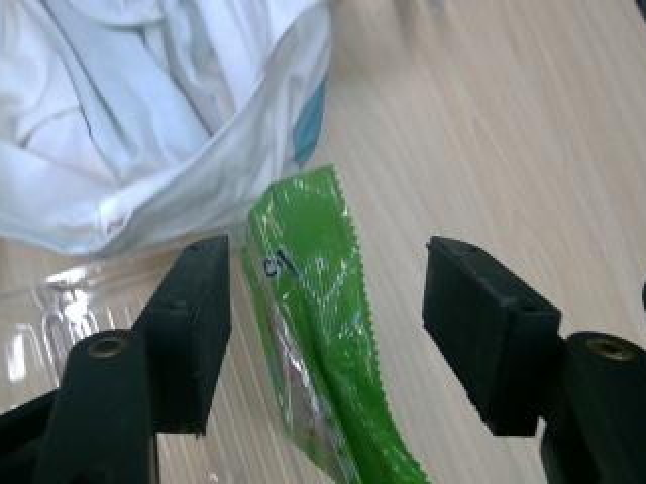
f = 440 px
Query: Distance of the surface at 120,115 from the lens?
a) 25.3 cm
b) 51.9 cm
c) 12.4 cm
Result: a) 25.3 cm
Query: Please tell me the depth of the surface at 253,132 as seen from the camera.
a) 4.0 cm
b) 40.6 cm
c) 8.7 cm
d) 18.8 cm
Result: d) 18.8 cm
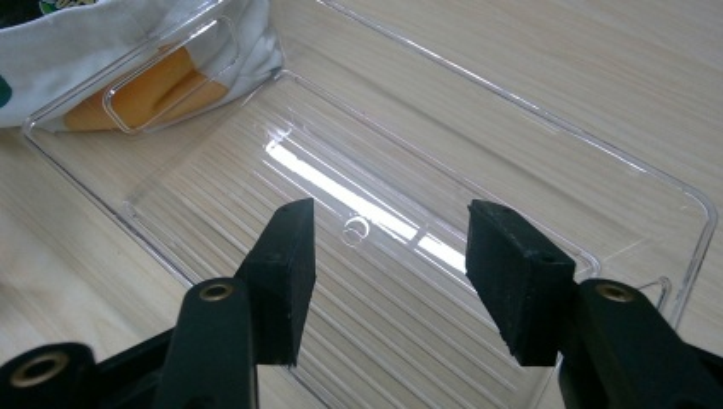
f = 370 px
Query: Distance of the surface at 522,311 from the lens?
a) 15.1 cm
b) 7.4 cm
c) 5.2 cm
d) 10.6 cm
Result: b) 7.4 cm
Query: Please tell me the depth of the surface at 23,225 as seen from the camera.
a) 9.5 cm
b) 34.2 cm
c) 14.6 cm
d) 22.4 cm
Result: d) 22.4 cm
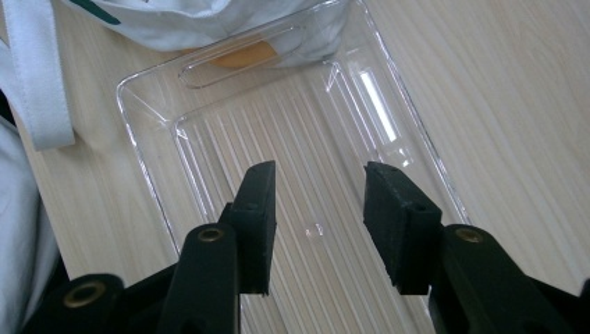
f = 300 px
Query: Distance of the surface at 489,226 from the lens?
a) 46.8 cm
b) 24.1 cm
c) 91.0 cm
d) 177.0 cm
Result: b) 24.1 cm
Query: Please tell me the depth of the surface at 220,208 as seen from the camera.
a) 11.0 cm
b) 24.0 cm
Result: b) 24.0 cm
